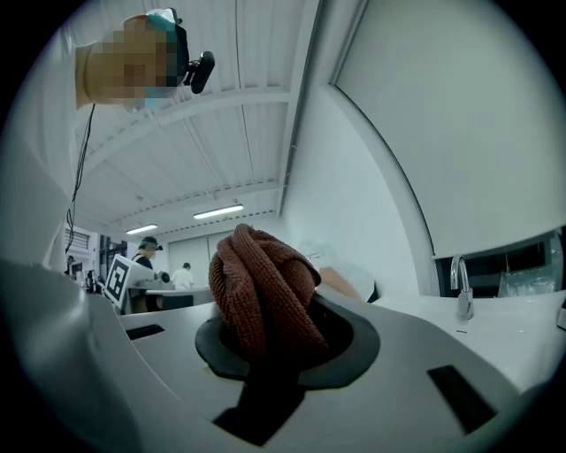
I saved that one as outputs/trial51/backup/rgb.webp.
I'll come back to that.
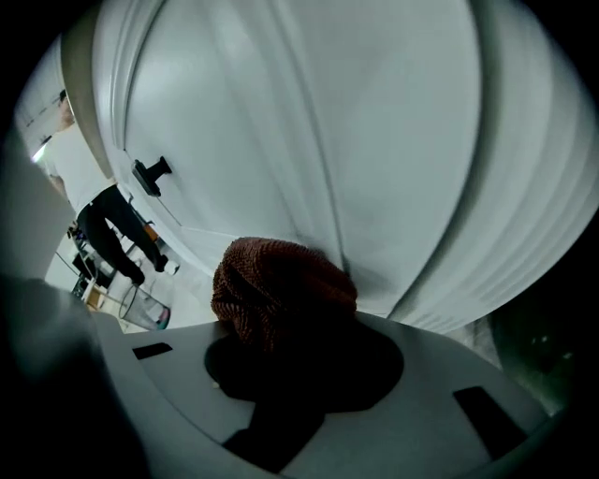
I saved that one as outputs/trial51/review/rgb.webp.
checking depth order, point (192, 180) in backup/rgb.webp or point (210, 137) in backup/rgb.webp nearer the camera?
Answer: point (210, 137) in backup/rgb.webp
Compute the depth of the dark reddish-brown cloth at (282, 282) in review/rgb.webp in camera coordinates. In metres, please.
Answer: 0.06
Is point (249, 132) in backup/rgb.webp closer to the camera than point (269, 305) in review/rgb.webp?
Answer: no
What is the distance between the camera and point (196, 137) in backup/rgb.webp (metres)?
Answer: 1.39
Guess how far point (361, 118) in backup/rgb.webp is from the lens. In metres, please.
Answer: 0.74
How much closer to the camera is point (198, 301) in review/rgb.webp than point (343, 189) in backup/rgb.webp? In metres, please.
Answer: 0.28
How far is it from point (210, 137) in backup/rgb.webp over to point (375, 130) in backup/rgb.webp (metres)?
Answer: 1.88
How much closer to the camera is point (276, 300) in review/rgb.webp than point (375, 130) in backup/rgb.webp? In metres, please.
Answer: 0.63
